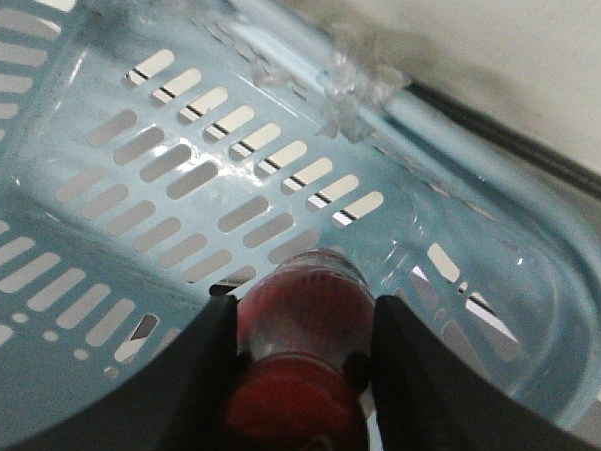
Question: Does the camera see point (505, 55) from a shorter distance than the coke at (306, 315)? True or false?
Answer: false

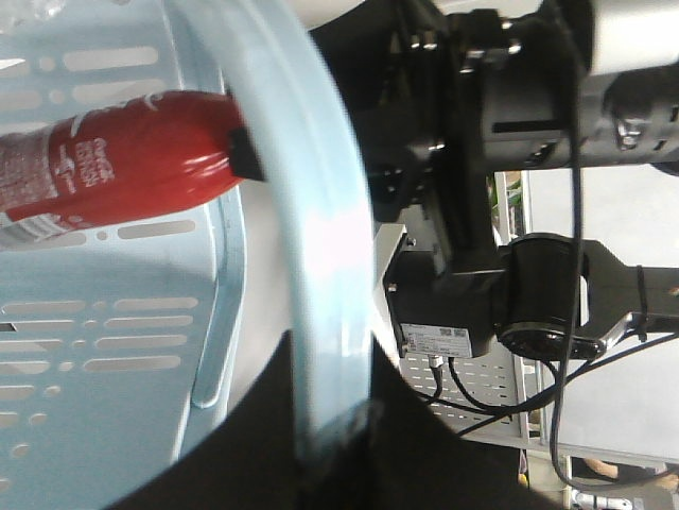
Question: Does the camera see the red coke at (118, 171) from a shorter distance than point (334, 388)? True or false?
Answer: false

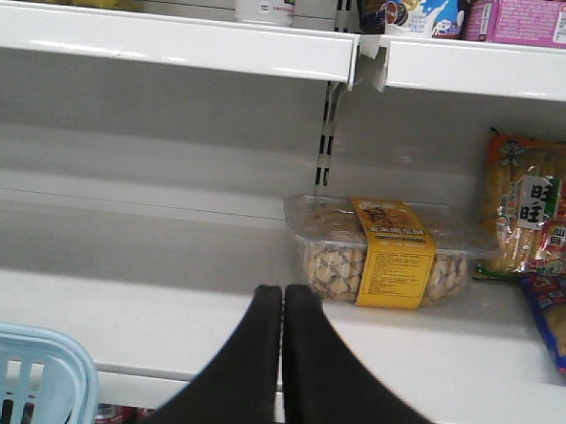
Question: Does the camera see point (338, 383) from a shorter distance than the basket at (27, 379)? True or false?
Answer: true

